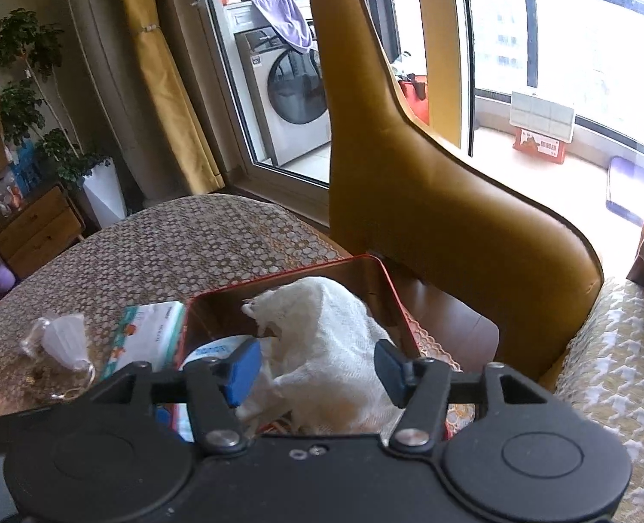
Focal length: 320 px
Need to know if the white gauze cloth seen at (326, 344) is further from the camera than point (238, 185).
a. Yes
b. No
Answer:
b.
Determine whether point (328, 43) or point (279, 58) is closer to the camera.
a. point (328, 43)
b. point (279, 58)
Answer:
a.
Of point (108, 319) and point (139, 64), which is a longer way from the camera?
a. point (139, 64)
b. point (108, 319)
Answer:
a.
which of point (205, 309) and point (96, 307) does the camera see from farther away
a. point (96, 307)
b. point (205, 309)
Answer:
a.
